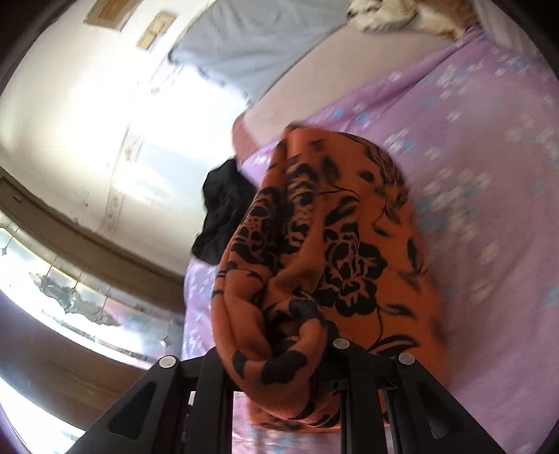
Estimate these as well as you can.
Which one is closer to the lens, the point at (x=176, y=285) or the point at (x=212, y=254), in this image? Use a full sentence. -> Comparing the point at (x=176, y=285) and the point at (x=212, y=254), the smaller distance from the camera belongs to the point at (x=212, y=254).
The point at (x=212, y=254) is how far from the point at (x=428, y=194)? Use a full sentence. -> The point at (x=428, y=194) and the point at (x=212, y=254) are 53.3 centimeters apart.
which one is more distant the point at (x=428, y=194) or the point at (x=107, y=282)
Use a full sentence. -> Between the point at (x=428, y=194) and the point at (x=107, y=282), the greater distance from the camera belongs to the point at (x=107, y=282).
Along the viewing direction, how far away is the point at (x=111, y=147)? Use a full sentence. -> The camera is separated from the point at (x=111, y=147) by 66.5 centimeters.
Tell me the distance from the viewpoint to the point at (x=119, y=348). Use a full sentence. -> The estimated depth of the point at (x=119, y=348) from the camera is 71.7 centimeters.
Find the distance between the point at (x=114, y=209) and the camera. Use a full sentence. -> Measured from the camera, the point at (x=114, y=209) is 90.8 centimeters away.
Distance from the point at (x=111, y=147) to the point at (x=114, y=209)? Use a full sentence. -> The actual distance between the point at (x=114, y=209) and the point at (x=111, y=147) is close to 38.0 centimeters.
